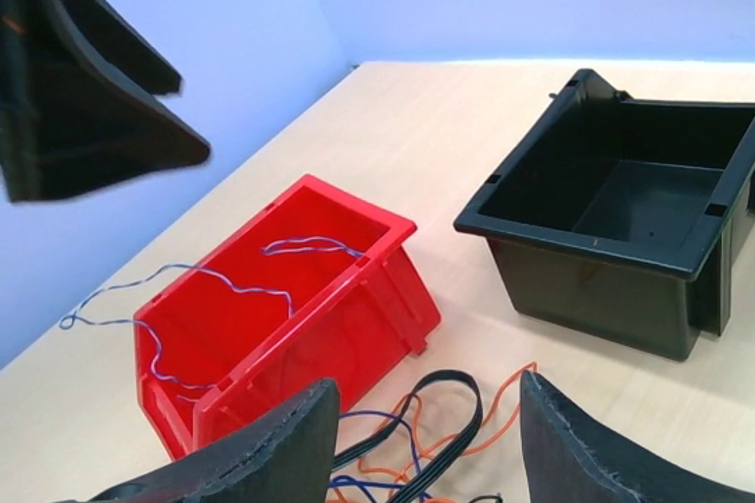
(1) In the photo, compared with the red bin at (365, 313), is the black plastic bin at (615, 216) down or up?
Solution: up
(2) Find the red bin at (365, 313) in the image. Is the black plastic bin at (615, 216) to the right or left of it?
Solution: right
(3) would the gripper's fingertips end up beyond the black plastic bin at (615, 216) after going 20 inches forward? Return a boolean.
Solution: true
